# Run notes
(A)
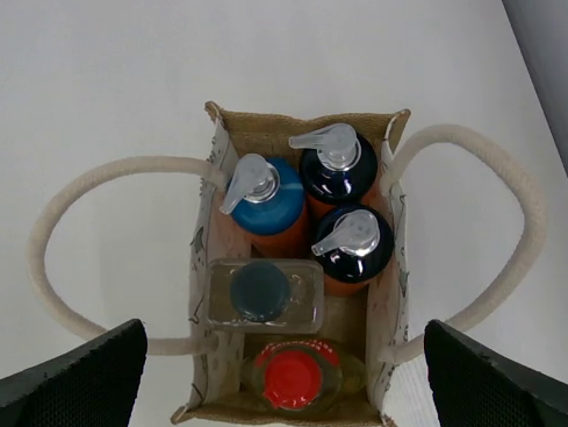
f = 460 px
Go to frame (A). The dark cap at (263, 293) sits 5 inches from the gripper's fingertips.
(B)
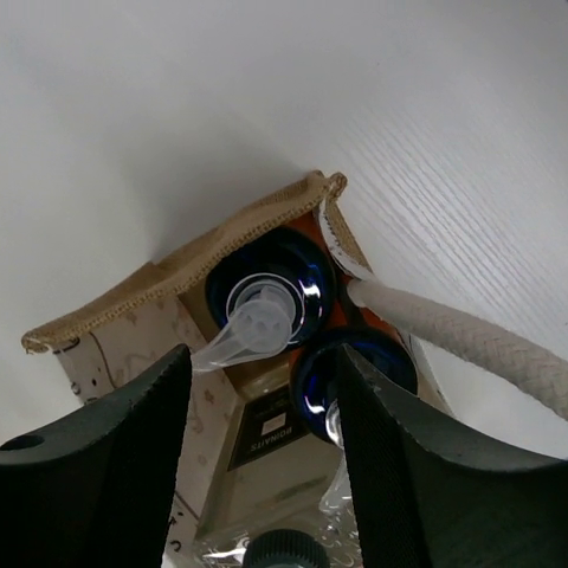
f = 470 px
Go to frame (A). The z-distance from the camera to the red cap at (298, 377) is 9 inches.
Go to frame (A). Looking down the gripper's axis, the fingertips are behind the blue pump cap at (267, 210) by 6 inches.
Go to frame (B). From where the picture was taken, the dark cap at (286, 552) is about 7 inches away.
